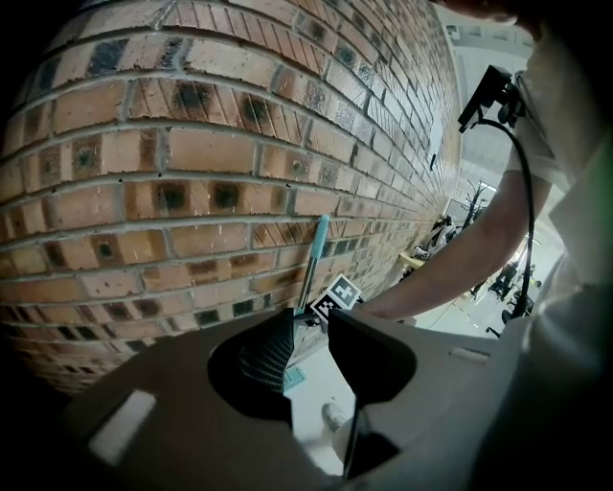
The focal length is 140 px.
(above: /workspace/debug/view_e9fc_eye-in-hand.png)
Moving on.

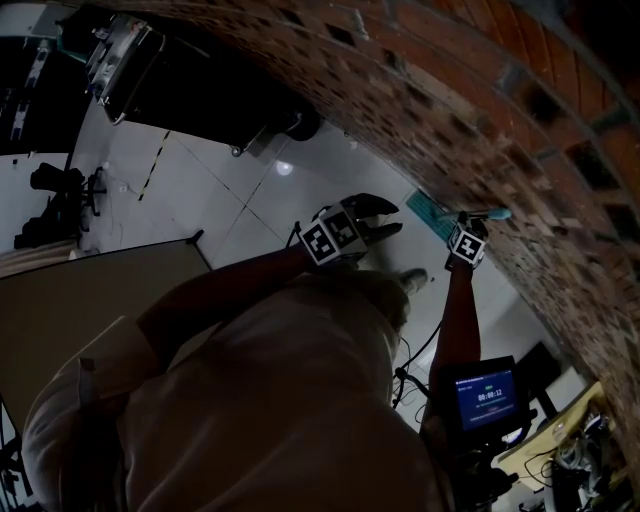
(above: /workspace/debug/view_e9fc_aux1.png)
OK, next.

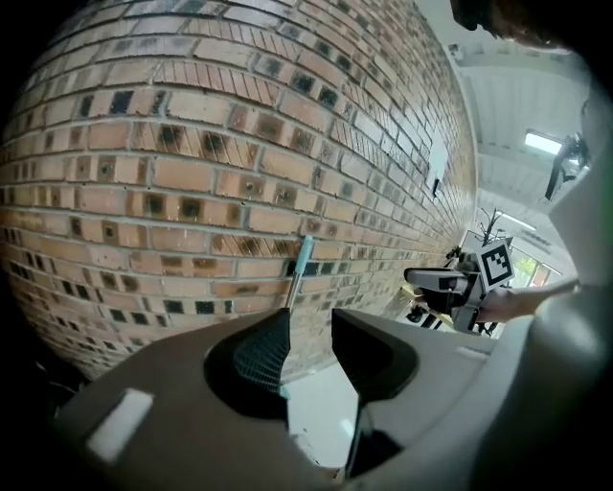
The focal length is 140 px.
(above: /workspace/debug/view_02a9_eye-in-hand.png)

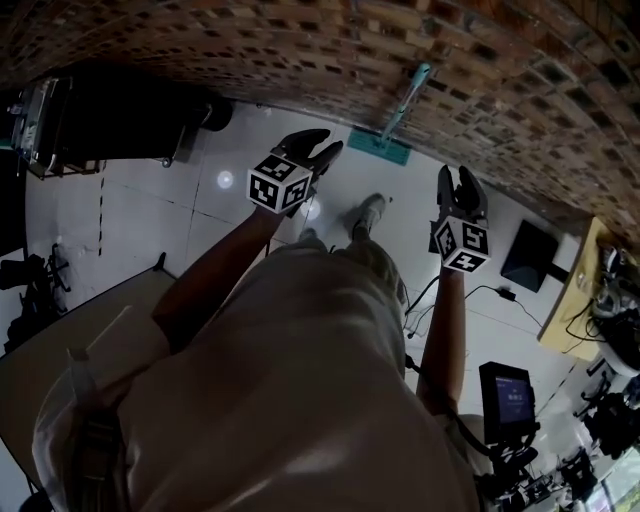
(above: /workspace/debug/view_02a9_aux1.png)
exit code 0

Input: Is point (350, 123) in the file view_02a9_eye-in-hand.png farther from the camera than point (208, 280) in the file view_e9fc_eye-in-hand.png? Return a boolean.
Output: true
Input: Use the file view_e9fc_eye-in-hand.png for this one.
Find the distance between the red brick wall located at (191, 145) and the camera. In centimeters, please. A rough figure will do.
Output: 12 cm
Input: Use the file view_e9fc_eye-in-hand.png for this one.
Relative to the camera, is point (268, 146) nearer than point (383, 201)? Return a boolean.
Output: true
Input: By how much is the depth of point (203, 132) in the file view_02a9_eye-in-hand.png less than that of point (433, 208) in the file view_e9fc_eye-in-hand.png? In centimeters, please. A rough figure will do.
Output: 113 cm
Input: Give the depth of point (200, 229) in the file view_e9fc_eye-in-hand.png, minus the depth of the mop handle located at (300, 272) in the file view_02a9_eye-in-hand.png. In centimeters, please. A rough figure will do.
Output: -20 cm
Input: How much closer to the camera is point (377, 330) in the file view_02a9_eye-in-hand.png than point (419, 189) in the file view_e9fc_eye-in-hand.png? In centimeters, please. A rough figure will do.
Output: 61 cm
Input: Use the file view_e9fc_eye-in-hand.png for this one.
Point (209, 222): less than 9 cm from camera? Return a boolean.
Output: false
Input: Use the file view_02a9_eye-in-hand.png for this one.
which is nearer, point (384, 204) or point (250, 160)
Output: point (250, 160)
